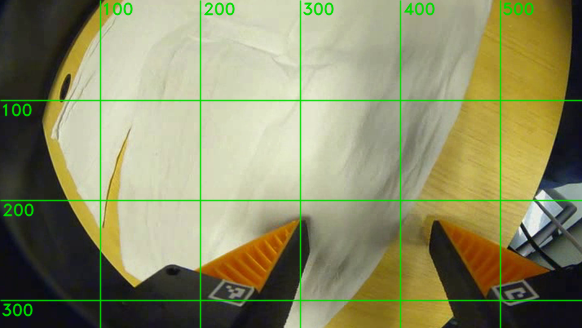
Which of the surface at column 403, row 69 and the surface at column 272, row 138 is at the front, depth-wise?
The surface at column 403, row 69.
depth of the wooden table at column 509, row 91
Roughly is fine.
11 centimeters.
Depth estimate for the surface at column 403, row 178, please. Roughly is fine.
14 centimeters.
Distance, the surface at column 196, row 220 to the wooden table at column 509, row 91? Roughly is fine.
25 centimeters.
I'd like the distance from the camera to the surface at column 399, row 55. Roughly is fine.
14 centimeters.
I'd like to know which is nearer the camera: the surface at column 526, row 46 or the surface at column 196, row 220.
The surface at column 526, row 46.
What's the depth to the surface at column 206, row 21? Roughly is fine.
20 centimeters.
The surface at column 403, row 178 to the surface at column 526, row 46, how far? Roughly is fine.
14 centimeters.
